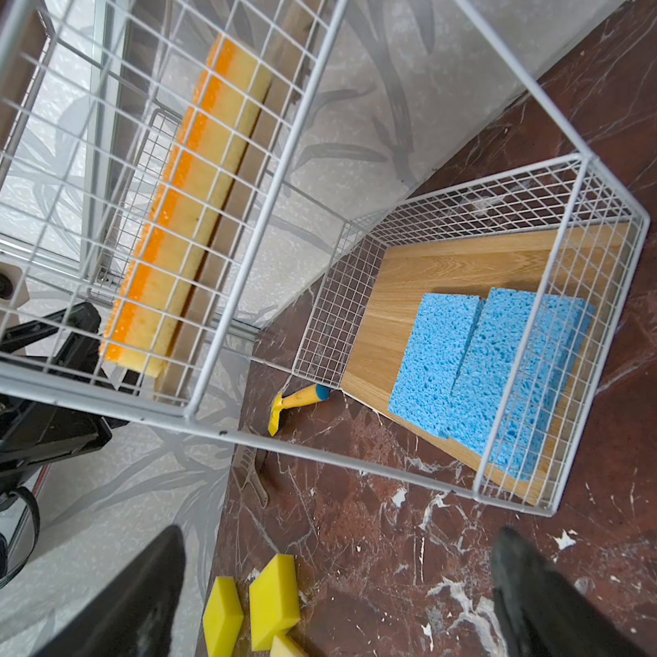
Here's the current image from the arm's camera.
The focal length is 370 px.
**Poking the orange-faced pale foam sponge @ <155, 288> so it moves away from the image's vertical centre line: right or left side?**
Right

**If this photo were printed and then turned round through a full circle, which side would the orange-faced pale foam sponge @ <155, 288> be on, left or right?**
Left

